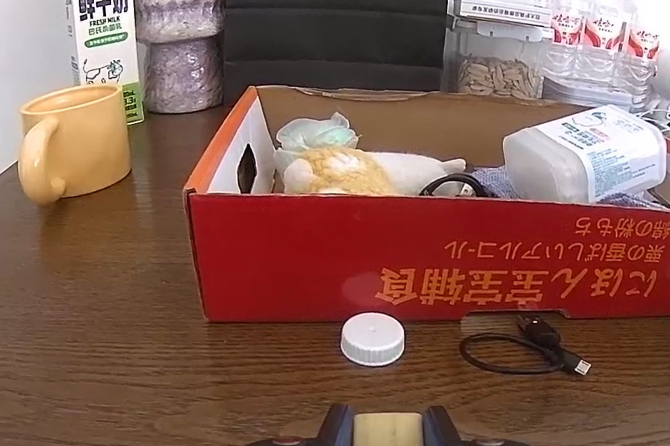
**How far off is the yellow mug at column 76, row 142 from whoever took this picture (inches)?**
14.2

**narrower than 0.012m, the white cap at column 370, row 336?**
No.

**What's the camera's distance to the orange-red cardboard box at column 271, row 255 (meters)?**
0.240

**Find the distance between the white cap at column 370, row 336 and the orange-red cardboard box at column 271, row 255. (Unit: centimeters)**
5.9

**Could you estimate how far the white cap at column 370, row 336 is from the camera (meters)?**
0.246

